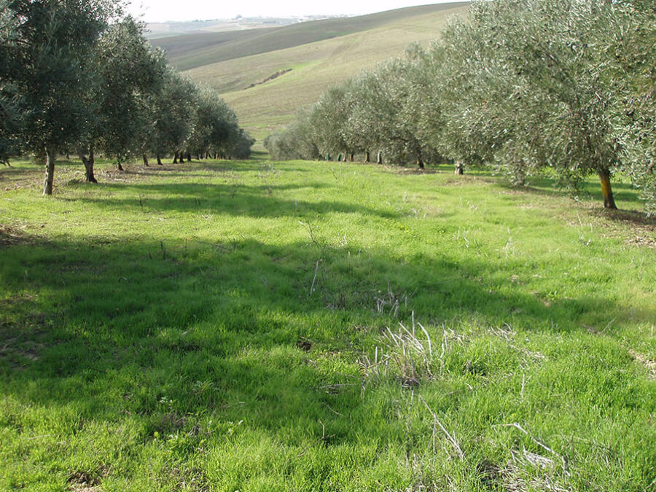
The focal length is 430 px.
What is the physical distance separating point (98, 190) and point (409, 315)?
66.0 ft

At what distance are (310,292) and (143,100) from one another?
930 inches

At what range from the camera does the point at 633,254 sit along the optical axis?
35.6 ft

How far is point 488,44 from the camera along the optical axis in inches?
807

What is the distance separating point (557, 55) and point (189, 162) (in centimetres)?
4142

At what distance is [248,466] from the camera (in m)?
4.02

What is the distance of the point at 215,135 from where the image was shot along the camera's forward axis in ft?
186

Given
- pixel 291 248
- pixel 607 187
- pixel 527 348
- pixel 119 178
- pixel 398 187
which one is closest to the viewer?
pixel 527 348

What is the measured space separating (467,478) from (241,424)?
2.30 meters

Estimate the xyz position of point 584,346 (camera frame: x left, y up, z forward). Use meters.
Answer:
(-3.68, -1.45, 6.07)

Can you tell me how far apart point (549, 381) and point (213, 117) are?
55356 mm

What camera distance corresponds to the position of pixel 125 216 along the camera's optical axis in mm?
15653

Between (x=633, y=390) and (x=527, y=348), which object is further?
(x=527, y=348)

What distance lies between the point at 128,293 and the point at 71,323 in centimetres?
138

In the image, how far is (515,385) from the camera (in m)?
5.13

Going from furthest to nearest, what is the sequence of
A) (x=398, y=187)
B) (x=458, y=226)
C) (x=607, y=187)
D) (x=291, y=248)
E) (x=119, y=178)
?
(x=119, y=178)
(x=398, y=187)
(x=607, y=187)
(x=458, y=226)
(x=291, y=248)

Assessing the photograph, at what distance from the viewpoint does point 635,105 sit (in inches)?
435

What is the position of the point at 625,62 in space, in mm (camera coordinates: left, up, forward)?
(-8184, 5045, 11566)

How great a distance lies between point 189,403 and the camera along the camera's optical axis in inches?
196

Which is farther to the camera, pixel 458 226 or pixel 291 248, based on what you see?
pixel 458 226

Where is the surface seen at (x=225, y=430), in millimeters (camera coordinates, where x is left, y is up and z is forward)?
(1069, -1933, 4549)

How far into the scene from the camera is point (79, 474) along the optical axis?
3.94 metres

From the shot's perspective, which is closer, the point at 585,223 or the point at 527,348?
the point at 527,348
